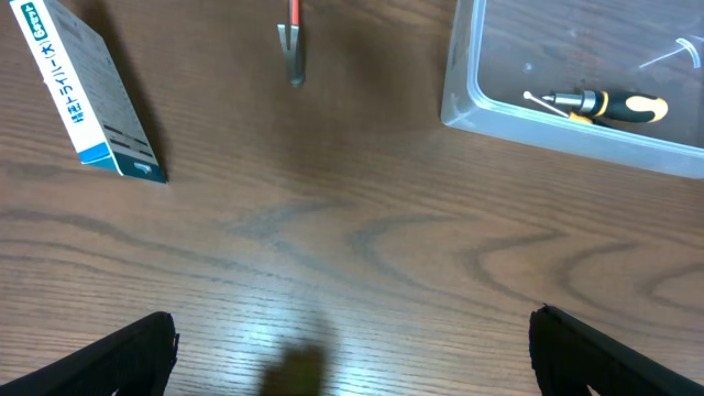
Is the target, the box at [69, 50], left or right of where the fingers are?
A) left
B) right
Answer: A
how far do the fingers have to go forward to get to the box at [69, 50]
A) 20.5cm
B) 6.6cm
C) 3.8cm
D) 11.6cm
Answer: A
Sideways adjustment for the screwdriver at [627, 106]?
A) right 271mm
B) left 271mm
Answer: A
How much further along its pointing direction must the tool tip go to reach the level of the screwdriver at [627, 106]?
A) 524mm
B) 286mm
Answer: B
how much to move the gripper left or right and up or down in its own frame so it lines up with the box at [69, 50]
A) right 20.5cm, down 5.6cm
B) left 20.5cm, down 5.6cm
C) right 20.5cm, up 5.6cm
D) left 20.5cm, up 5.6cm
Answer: D
